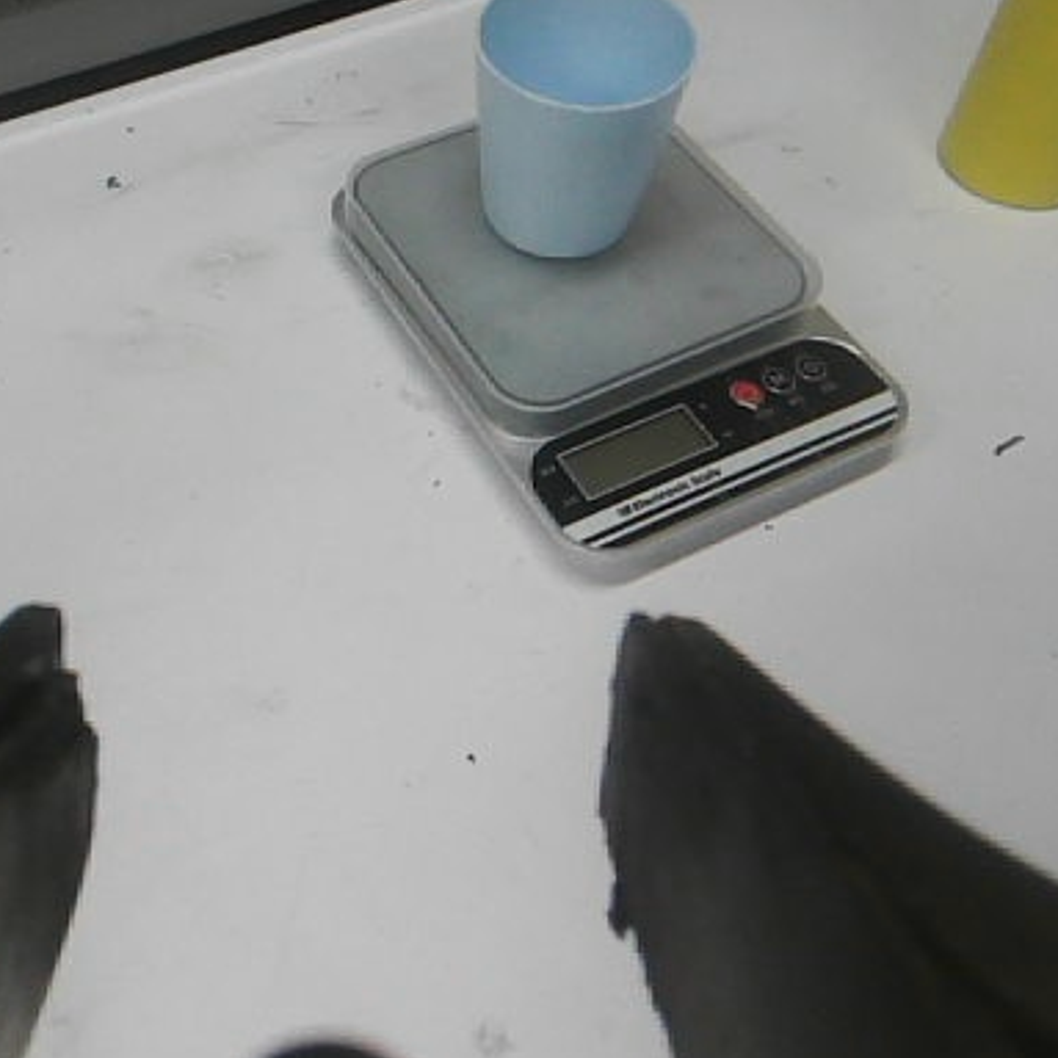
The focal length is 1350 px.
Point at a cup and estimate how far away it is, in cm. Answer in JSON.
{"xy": [587, 53], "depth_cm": 49.5}
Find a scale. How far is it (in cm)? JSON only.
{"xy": [667, 393], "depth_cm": 48.6}
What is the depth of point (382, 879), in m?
0.396
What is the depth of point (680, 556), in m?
0.467
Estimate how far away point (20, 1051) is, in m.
0.103
